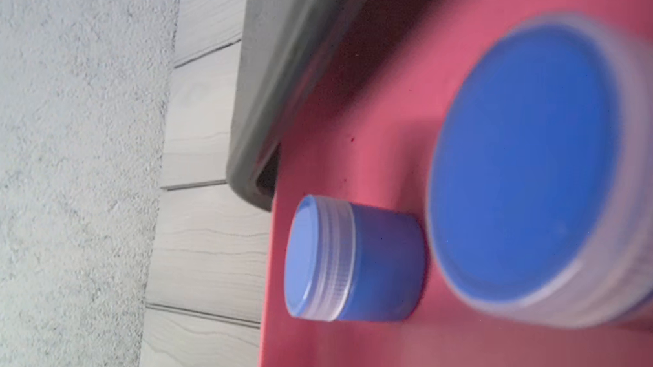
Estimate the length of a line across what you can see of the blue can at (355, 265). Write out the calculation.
True span ≈ 3.3 cm
Opposite edges: (349, 319), (362, 205)
Span in pixels = √((362 − 349)² + (319 − 205)²) = 115 px
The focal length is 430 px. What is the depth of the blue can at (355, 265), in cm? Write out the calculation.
Depth = focal length × true span ÷ span in pixels = 430 × 3.3 ÷ 115 = 12.3 cm
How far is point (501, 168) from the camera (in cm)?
6.4
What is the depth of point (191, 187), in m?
0.512
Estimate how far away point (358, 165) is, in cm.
16.0
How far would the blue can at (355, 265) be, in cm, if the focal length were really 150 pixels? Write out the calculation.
Depth = focal length × true span ÷ span in pixels = 150 × 3.3 ÷ 115 = 4.3 cm
